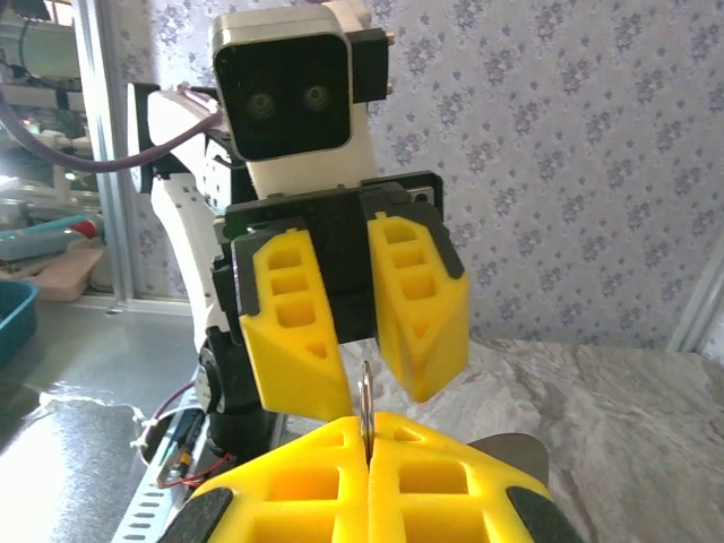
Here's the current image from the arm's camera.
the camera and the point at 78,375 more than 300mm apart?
yes
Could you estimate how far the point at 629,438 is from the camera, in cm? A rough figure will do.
around 57cm
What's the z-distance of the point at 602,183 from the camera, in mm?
around 710mm
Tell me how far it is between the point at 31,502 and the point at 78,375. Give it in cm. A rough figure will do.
around 18cm
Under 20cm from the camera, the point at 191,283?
no
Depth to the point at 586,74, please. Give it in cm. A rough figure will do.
around 64cm
